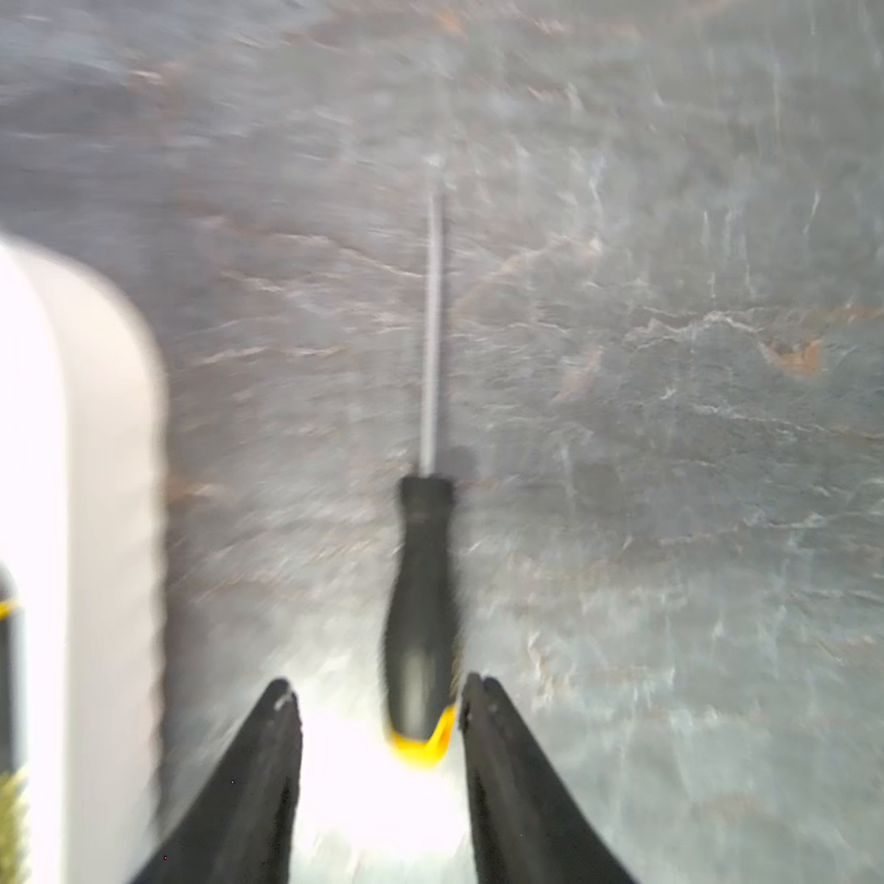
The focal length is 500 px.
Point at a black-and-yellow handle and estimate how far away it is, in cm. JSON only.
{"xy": [421, 630], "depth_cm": 16.0}
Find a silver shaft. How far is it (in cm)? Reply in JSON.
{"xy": [435, 191], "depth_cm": 19.7}
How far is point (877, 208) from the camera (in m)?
0.182
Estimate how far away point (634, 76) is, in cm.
19.4
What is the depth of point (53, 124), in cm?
21.5
